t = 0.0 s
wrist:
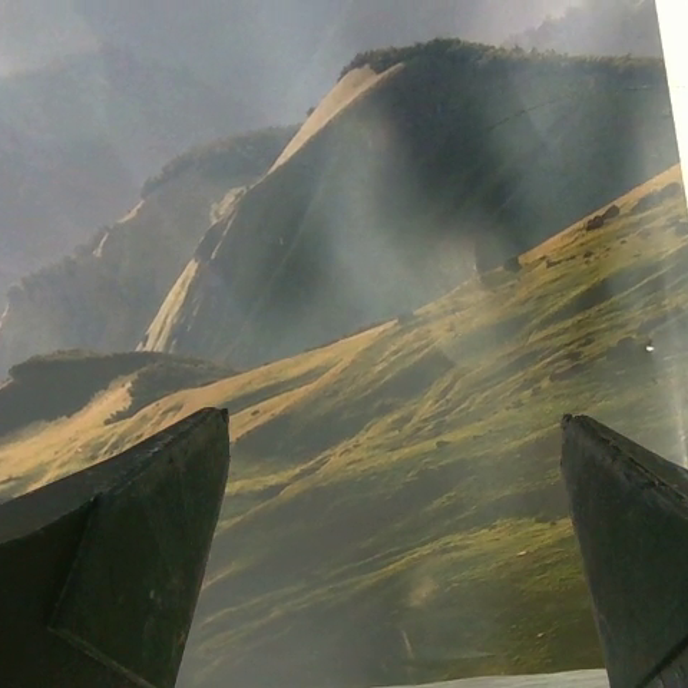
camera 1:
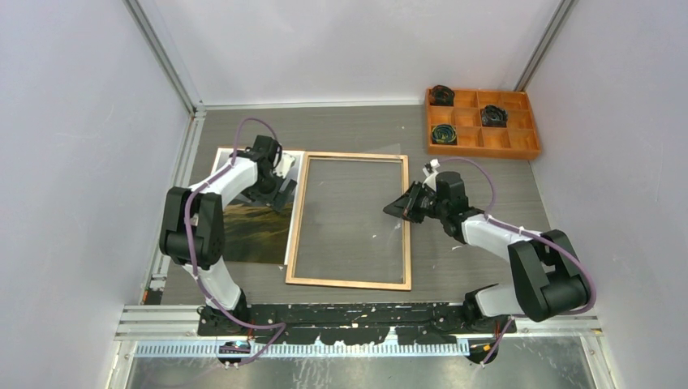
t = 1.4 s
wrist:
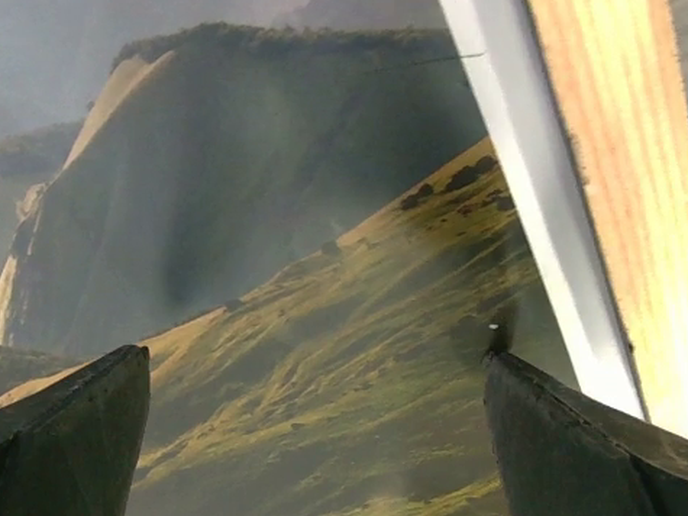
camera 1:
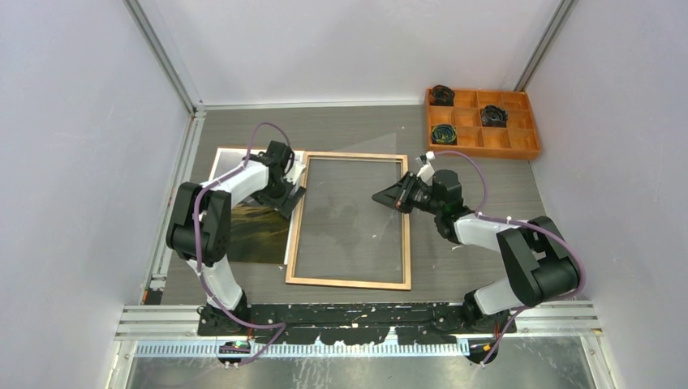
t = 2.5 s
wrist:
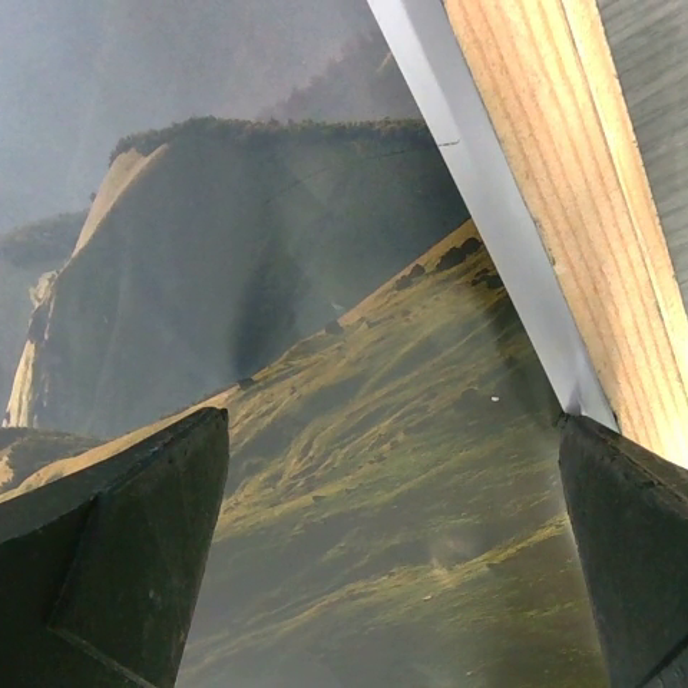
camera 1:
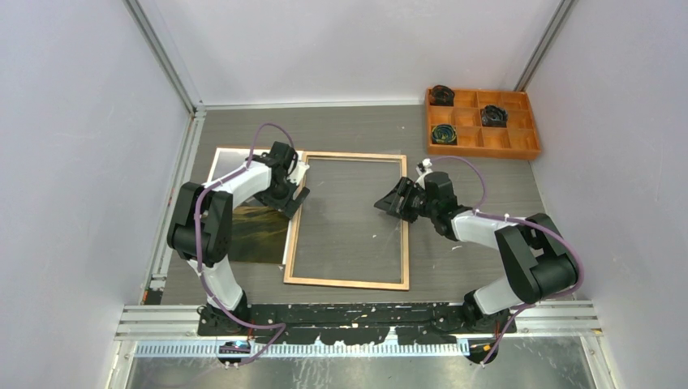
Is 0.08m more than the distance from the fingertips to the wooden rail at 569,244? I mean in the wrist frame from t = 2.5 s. yes
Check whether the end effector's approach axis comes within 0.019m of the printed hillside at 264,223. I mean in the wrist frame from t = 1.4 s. no
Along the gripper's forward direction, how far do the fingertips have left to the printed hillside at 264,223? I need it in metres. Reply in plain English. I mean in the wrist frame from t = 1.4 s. In the gripper's forward direction, the gap from the tips to the printed hillside at 264,223 measures 0.016m.
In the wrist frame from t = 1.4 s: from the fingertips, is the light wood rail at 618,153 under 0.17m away yes
